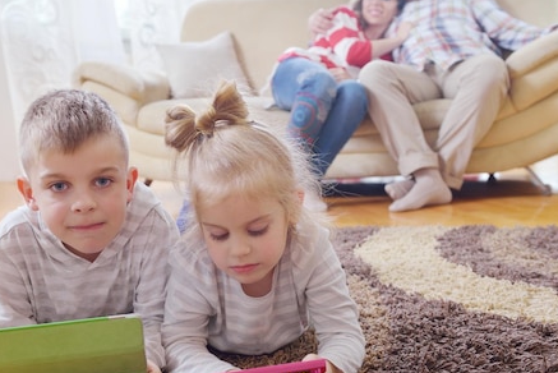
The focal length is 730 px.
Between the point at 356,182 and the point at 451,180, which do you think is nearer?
the point at 451,180

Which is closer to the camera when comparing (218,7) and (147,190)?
(147,190)

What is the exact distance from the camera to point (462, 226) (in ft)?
6.79

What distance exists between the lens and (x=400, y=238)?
2.00 meters

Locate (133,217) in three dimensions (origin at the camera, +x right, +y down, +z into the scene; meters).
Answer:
(-0.23, 0.05, 1.18)

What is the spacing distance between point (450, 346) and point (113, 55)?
3.14 meters

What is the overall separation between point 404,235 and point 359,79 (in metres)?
0.82

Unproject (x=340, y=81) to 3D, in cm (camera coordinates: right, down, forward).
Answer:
(23, -39, 274)

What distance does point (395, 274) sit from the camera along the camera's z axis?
1.62m

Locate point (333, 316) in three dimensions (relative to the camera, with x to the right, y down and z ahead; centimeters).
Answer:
(8, 19, 109)

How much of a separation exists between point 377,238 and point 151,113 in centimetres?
126

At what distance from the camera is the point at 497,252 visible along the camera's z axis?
1.75 meters

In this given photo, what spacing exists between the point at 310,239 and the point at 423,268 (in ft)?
2.05

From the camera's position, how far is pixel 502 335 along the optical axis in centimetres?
116

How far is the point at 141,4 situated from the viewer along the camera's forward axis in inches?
156

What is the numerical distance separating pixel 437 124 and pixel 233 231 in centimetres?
180

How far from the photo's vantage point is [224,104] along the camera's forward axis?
1062 mm

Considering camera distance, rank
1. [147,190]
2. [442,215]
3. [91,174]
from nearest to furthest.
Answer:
1. [91,174]
2. [147,190]
3. [442,215]

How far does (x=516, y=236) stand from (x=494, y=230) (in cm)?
10

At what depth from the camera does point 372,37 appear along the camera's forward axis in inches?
118

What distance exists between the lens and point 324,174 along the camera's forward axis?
8.70ft

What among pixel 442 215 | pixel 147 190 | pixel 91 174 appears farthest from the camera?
pixel 442 215
